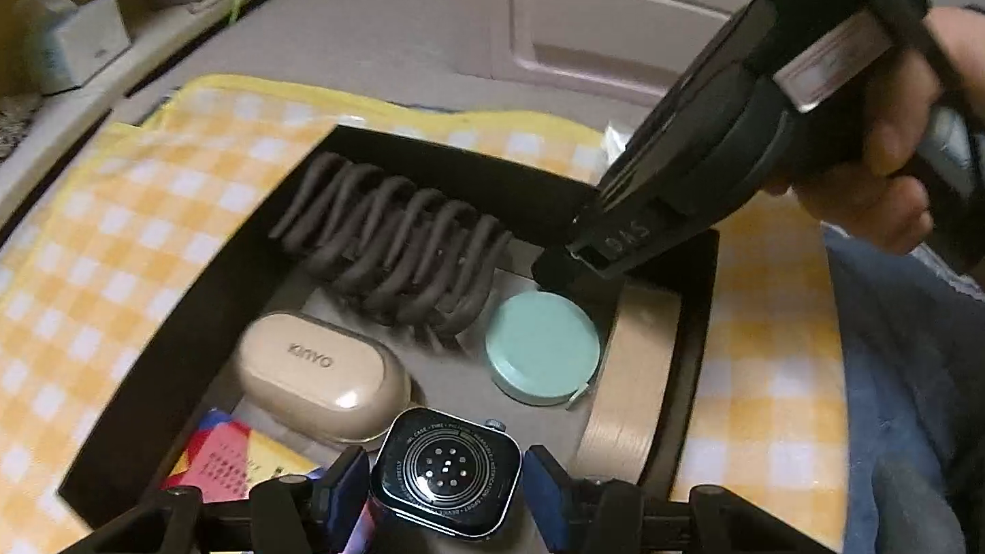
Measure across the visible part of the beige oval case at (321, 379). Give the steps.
Real size ≈ 4.4 cm
Endpoints: (302, 432), (340, 328)
Size in pixels = √((340 - 302)² + (432 - 328)²) = 111 px
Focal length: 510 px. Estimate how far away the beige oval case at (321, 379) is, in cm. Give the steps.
Depth = focal length × real size / size in pixels = 510 × 4.4 / 111 = 20.2 cm
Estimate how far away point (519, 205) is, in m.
0.215
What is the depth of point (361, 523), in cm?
17.5
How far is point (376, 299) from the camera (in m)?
0.202
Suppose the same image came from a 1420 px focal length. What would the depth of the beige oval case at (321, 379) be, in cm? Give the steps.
Depth = focal length × real size / size in pixels = 1420 × 4.4 / 111 = 56.3 cm
